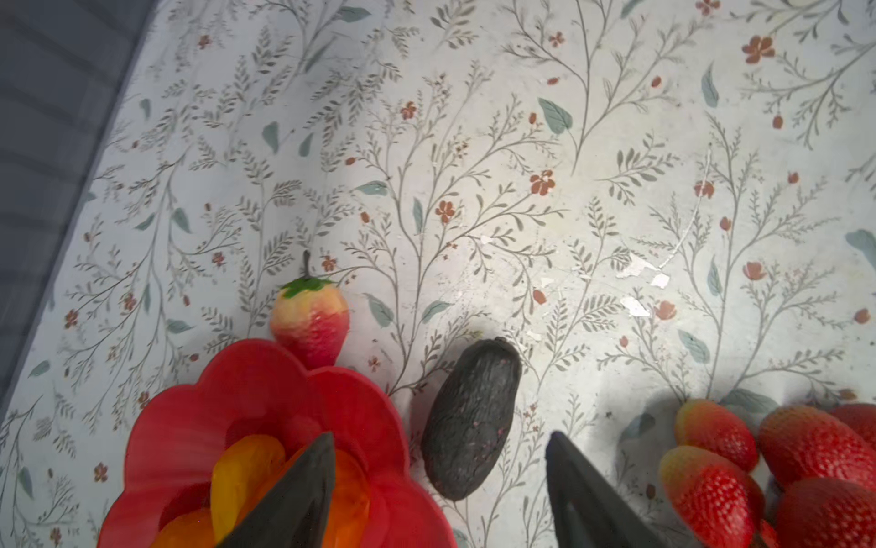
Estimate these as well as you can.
(1) How much jaw opening does the avocado require? Use centimetres.
Solution: 5 centimetres
(2) What distance is there between the avocado @ column 472, row 408 and the red fruit bowl @ column 257, row 392? Use centimetres.
Solution: 16 centimetres
(3) Farther one, the avocado or the red fruit bowl?
Solution: the red fruit bowl
